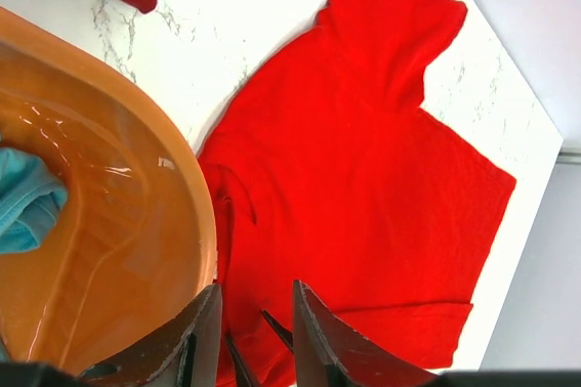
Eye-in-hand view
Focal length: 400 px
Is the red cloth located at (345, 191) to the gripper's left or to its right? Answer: Right.
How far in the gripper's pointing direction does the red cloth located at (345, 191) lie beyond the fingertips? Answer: Approximately 25.4 cm.
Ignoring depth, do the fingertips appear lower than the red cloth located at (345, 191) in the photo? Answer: Yes.
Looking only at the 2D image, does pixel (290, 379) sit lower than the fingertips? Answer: Yes.
